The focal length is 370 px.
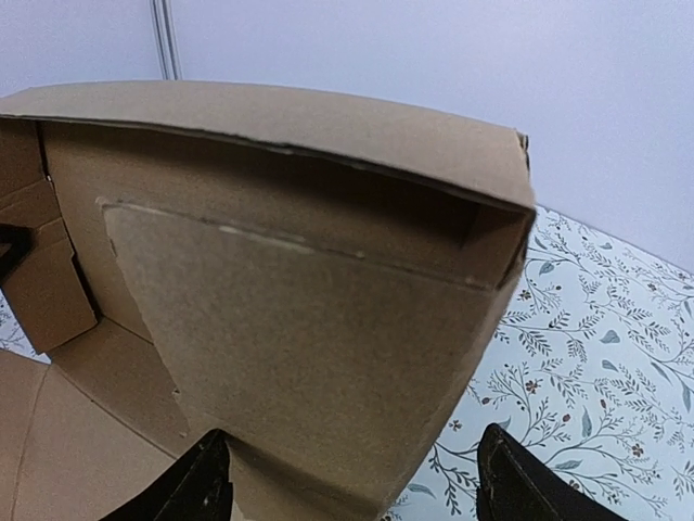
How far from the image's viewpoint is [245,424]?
3.45 inches

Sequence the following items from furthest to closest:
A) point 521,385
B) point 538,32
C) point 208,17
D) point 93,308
point 208,17, point 538,32, point 521,385, point 93,308

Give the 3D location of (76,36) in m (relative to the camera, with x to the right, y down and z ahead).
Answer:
(-0.476, -0.387, 0.441)

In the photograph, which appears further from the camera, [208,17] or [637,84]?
[208,17]

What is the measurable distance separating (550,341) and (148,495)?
0.381 meters

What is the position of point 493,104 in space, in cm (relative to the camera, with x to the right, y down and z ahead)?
(19.6, -20.7, 44.4)

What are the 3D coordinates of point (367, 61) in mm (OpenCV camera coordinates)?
(27, -288, 490)

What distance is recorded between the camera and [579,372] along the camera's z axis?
1.028ft

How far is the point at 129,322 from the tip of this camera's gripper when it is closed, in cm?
20.5

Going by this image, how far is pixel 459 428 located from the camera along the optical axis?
0.928ft

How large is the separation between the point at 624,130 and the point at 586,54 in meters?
0.110

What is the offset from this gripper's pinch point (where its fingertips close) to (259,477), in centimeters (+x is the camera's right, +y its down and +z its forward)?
(-3.1, 2.1, 1.4)

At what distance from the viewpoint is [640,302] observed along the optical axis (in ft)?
1.230

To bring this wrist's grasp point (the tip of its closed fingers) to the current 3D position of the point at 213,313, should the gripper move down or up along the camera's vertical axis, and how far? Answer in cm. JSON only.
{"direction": "up", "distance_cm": 4.2}

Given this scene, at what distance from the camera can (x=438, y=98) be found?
47.8 centimetres

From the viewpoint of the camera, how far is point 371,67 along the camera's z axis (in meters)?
0.495

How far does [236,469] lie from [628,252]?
0.564 m

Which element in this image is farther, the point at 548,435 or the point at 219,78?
the point at 219,78

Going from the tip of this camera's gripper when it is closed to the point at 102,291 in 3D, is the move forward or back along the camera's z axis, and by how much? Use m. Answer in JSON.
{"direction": "forward", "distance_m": 0.123}

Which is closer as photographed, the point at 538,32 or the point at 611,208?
the point at 538,32

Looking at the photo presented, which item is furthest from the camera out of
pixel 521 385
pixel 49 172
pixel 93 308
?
pixel 521 385

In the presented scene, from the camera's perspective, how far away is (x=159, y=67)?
2.114 ft

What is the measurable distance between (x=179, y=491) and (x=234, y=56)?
692 mm

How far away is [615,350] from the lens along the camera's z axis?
32.9 centimetres

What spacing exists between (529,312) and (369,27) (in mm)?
427

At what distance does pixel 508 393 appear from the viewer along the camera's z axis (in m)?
0.303

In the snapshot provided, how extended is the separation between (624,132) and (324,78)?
0.449m
